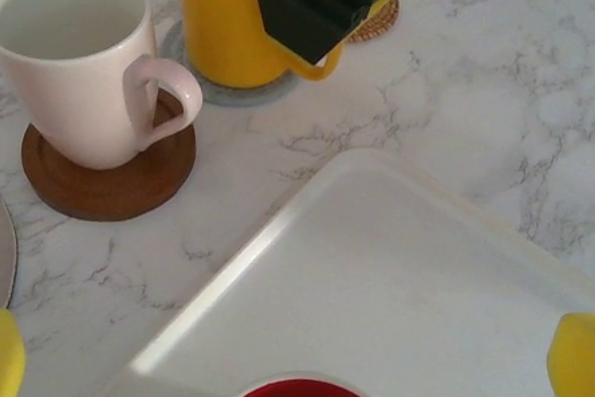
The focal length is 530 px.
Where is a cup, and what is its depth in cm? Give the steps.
Pixel: (64, 24)
Opposite edges: (19, 96), (151, 22)
Size in the image = √((151 - 19)² + (96 - 22)²) = 151 px
True size ≈ 7.6 cm
Depth = focal length · true size / size in the image = 530 · 7.6 / 151 = 26.7 cm
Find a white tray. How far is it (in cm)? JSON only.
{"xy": [381, 285], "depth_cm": 30.1}
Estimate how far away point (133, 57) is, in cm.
25.3
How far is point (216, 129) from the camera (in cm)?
36.2
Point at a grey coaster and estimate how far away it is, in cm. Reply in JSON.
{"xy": [225, 97], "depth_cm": 37.5}
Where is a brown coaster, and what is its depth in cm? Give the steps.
Pixel: (122, 192)
Opposite edges: (25, 172), (189, 174)
Size in the image = √((189 - 25)² + (174 - 172)²) = 164 px
True size ≈ 9.9 cm
Depth = focal length · true size / size in the image = 530 · 9.9 / 164 = 32.0 cm
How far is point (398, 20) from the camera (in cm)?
44.7
